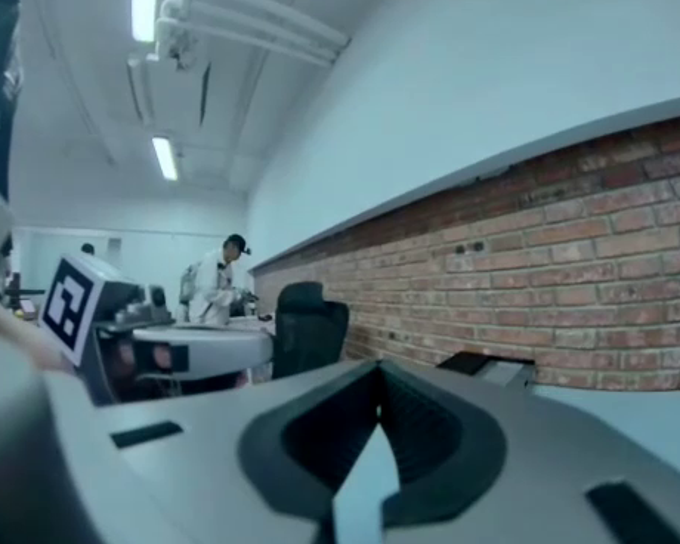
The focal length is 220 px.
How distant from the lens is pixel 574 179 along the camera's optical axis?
346mm

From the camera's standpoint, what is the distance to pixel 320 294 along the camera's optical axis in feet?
3.588

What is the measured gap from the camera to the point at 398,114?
0.734m

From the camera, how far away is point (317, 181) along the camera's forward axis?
137.0 cm

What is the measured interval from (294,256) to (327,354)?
124.5 centimetres

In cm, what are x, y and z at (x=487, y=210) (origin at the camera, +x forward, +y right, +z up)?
(58.7, 46.8, 19.4)

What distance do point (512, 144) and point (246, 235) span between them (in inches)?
165.44

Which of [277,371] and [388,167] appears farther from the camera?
[277,371]

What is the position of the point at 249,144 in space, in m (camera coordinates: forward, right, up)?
(2.757, -1.332, 1.741)

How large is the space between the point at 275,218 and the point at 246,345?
7.410 feet

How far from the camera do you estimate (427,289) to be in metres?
0.809

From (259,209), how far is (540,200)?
3.197 meters

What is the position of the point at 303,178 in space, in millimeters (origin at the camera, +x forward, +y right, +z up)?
(1580, -288, 698)

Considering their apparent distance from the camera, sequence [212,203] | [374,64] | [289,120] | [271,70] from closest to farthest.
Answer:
1. [374,64]
2. [271,70]
3. [289,120]
4. [212,203]

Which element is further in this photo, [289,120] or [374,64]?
[289,120]

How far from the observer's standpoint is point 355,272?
1243 mm

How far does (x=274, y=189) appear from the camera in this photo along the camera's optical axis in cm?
235.3

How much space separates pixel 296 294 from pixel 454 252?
81.8 cm

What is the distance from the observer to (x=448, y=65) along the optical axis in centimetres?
50.9

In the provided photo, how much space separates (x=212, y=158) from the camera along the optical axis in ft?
10.401

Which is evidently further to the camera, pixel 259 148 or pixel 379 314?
pixel 259 148

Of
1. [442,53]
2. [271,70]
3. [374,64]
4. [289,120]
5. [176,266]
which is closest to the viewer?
[442,53]

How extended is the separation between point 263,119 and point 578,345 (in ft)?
10.516
